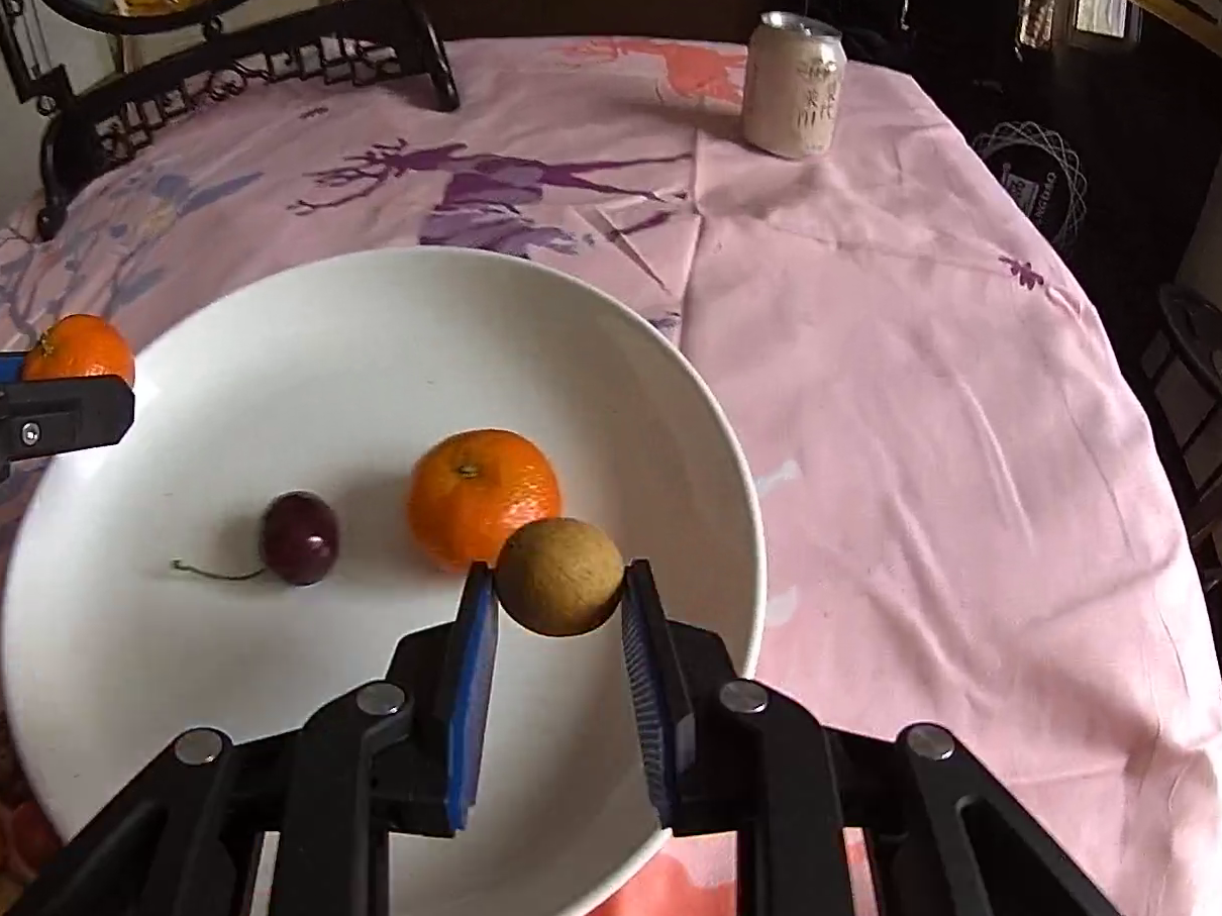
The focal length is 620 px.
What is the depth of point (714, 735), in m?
0.072
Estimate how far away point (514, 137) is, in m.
0.384
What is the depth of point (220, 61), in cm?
39.9
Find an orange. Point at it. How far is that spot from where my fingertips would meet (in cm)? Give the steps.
Where the fingertips would meet: at (569, 595), depth ≈ 12.9 cm
Orange: at (480, 487), depth ≈ 16.6 cm
Forward = object depth - fingertip depth = 16.6 - 12.9 = 3.7 cm
Right of the fingertips ≈ -2.4 cm
Down from the fingertips ≈ -2.0 cm
Total distance = sqrt(forward^2 + right^2 + down^2) = sqrt(3.7^2 + (-2.4)^2 + (-2.0)^2) = 4.8 cm
